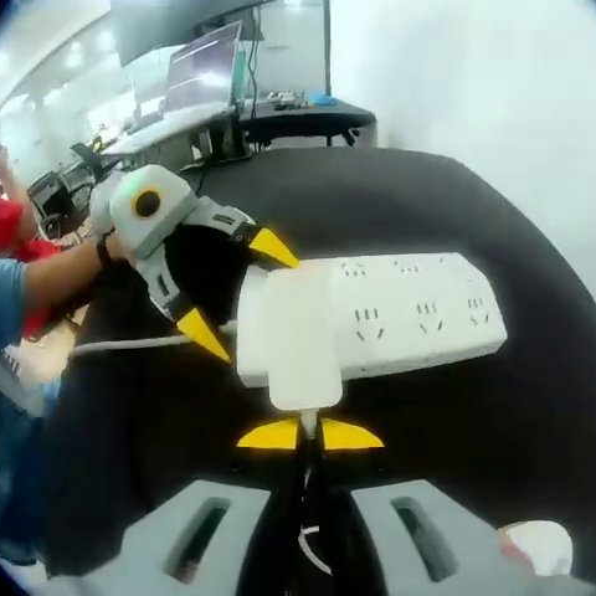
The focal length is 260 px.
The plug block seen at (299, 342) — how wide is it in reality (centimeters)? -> 3.2 centimeters
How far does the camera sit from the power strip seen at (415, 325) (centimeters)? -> 16.7 centimeters
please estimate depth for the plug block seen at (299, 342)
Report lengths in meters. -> 0.121 meters
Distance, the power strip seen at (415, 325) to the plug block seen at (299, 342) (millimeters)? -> 89 millimeters
